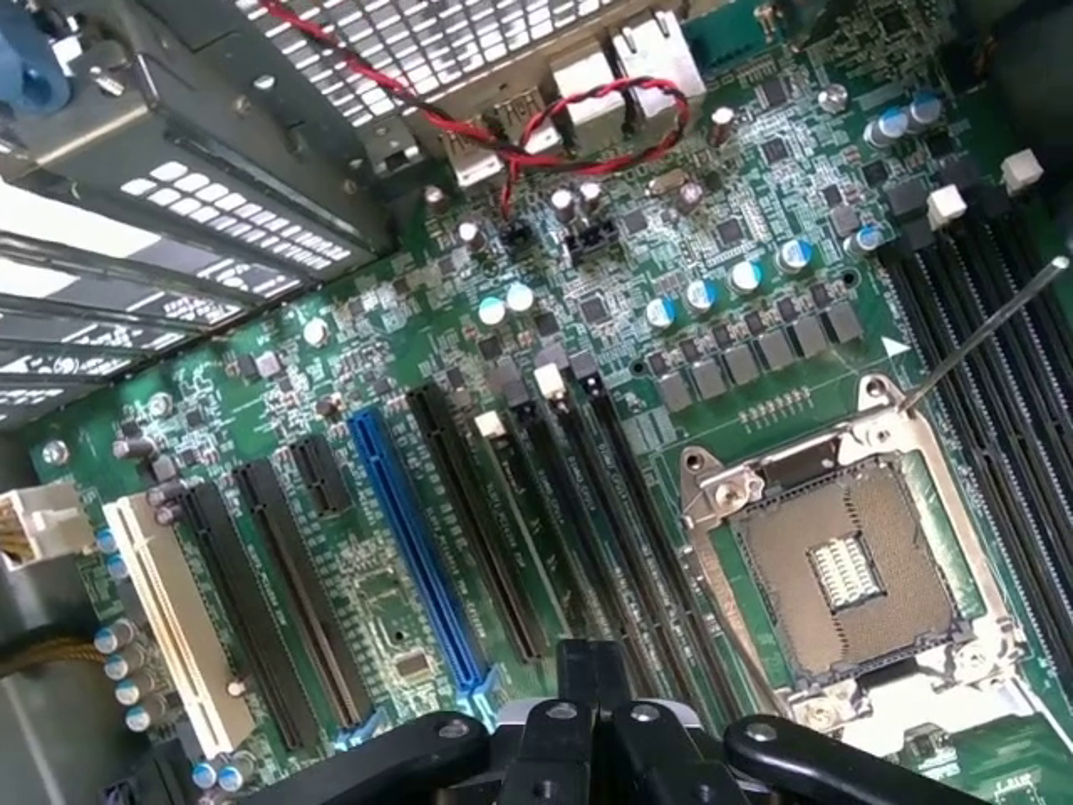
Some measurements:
Operator: I'm curious how wide the square silver processor socket at (847, 579) is. Report lengths in cm.
Robot: 7.8
Operator: Tell me the distance from the viewpoint to the square silver processor socket at (847, 579). Report lengths in cm.
Robot: 19.6
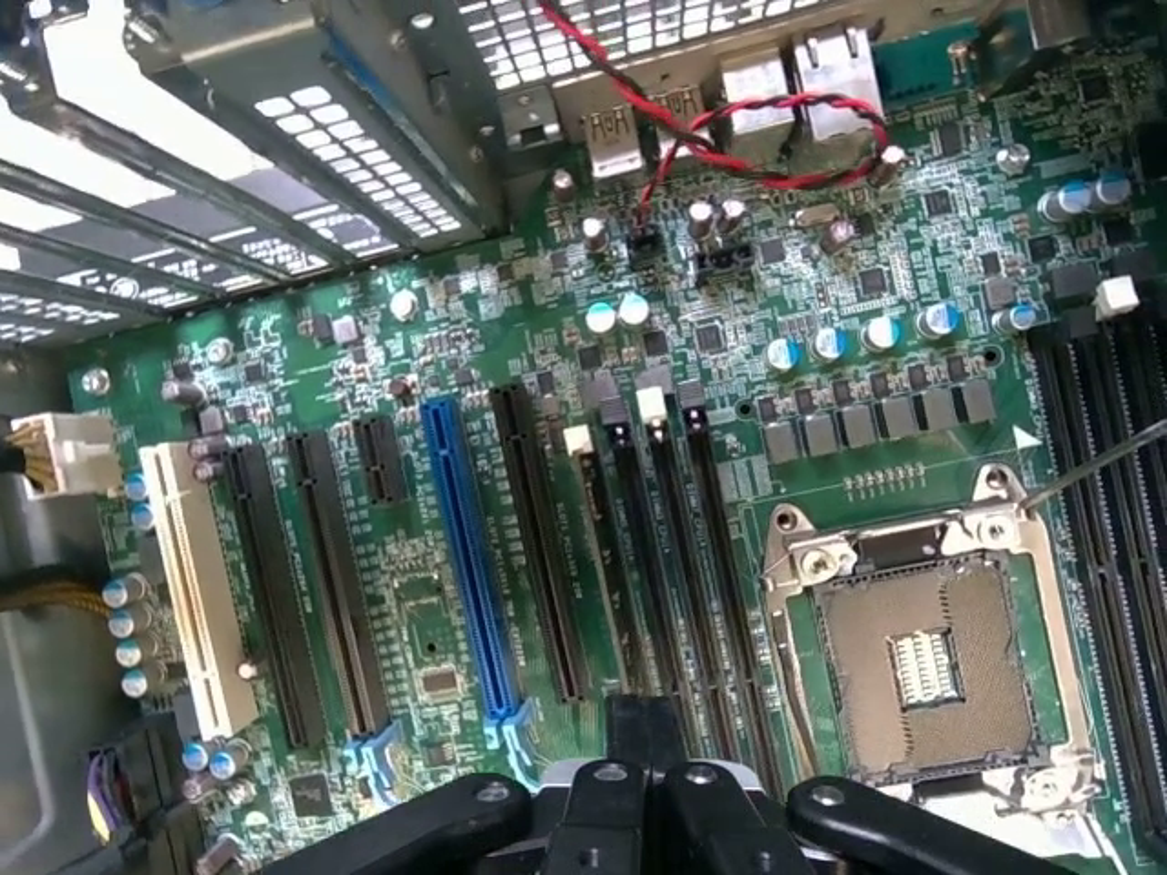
Operator: I'm curious how wide the CPU socket at (914, 640) is. Report lengths in cm.
Robot: 4.8
Operator: Tell me the distance from the viewpoint to the CPU socket at (914, 640). Report lengths in cm.
Robot: 19.6
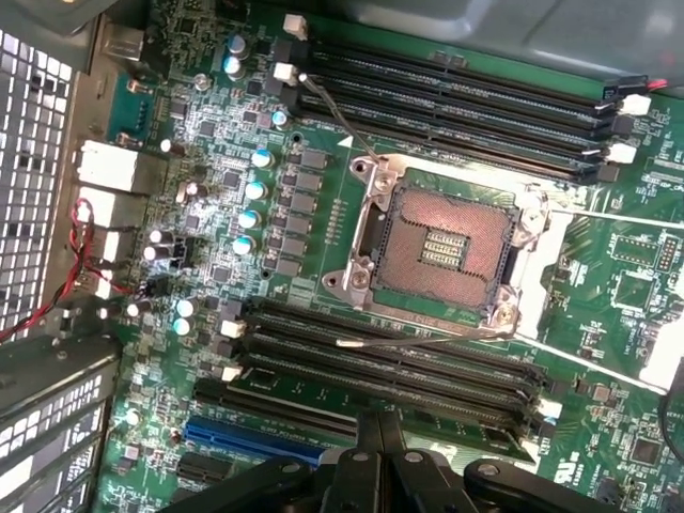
Operator: I'm curious how wide the bare processor socket at (438, 246) is. Report lengths in cm.
Robot: 8.8
Operator: Tell me the distance from the viewpoint to the bare processor socket at (438, 246). Report lengths in cm.
Robot: 20.0
